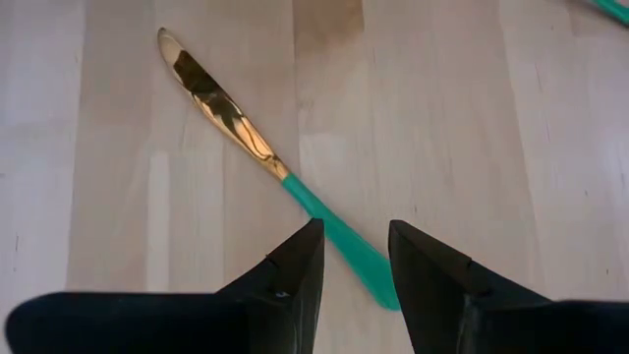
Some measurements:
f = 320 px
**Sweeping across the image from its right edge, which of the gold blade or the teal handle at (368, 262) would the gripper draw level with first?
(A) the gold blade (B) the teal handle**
B

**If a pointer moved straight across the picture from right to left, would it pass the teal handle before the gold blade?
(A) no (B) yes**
B

